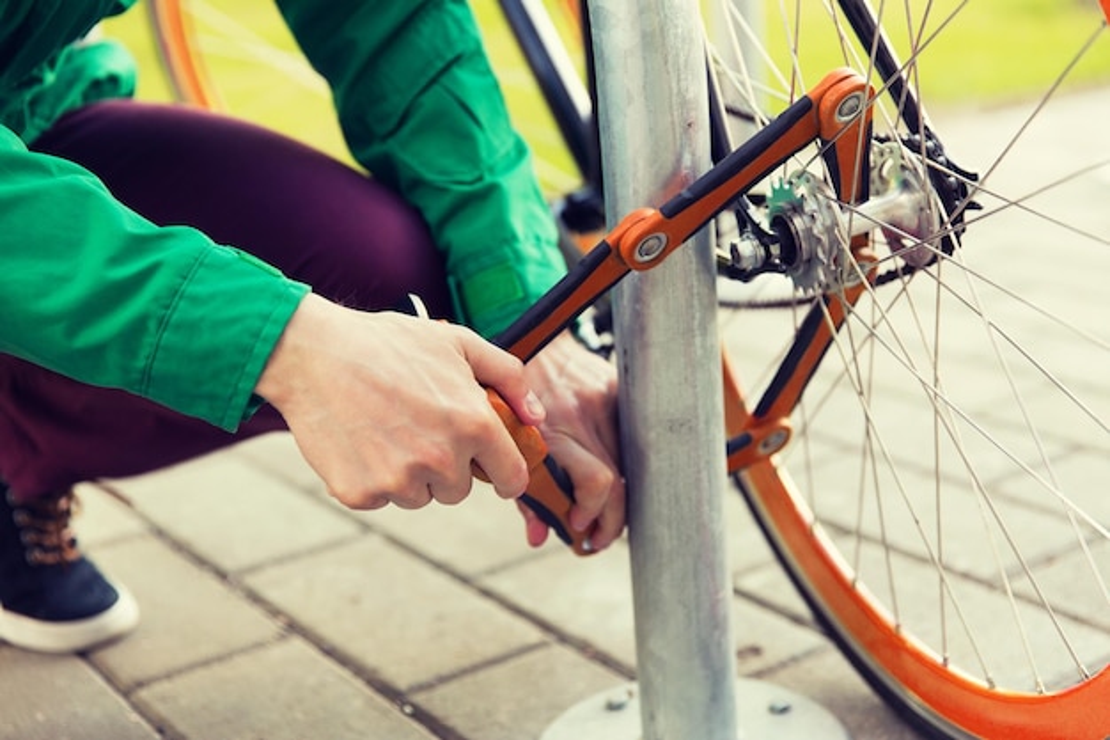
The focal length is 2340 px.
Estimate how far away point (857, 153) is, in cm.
122.8
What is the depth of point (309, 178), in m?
1.51
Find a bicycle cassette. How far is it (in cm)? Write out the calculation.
Position in the image: (809, 233)
Edges: (791, 174), (828, 290)
Size in the image = √((828 − 791)² + (290 − 174)²) = 122 px
Real size ≈ 6.5 cm
Distance from the camera = focal length × real size / size in the image = 2340 × 6.5 / 122 = 124.7 cm
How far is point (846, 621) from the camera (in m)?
1.48
